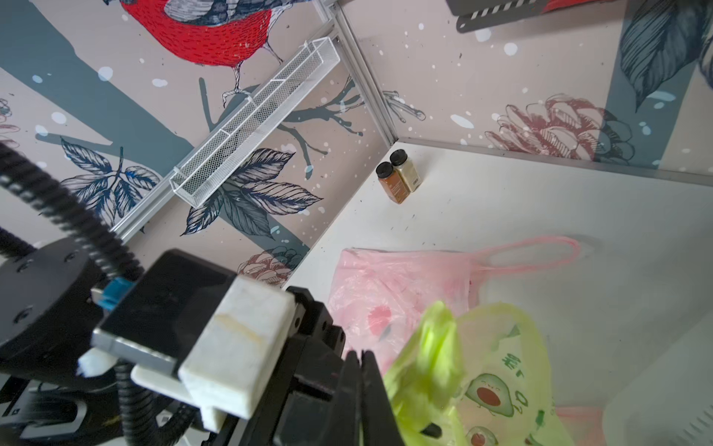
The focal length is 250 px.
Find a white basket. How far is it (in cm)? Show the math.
Position in the image: (206, 168)
Edges: (241, 104), (269, 133)
Size in pixels = √((269 − 241)² + (133 − 104)²) = 40 px
Physical size ≈ 9.3 cm
Depth = focal length × physical size ÷ size in pixels = 250 × 9.3 ÷ 40 = 58.1 cm
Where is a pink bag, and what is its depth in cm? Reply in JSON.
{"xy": [387, 287], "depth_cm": 54.8}
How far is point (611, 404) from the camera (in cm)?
23.9
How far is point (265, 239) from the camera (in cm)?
72.7
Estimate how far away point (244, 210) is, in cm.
66.6
